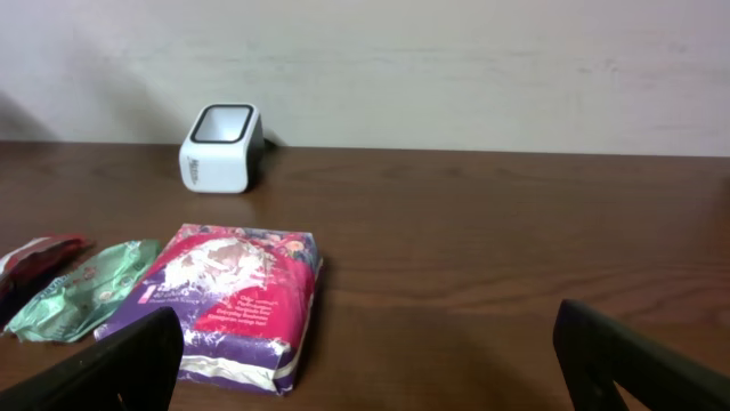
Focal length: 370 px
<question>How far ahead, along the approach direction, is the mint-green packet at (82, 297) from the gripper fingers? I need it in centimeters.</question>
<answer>16.0</answer>
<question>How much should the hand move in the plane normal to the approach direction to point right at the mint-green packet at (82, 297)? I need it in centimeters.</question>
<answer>22.2 to the left; 11.6 down</answer>
